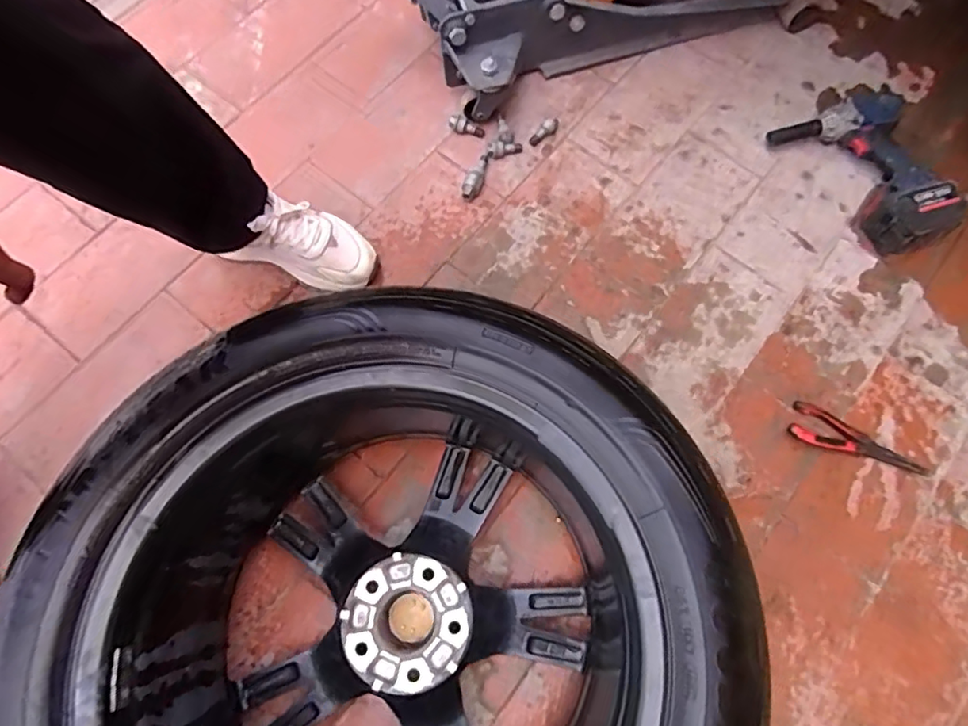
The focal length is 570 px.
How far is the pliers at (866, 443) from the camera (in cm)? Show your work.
Opposite edges: (791, 406), (929, 474)
Physical size parallel to the image plane ≈ 21.8 cm
Size in the image = √((929 - 791)² + (474 - 406)²) = 154 px
Depth = focal length · physical size / size in the image = 570 · 21.8 / 154 = 80.7 cm
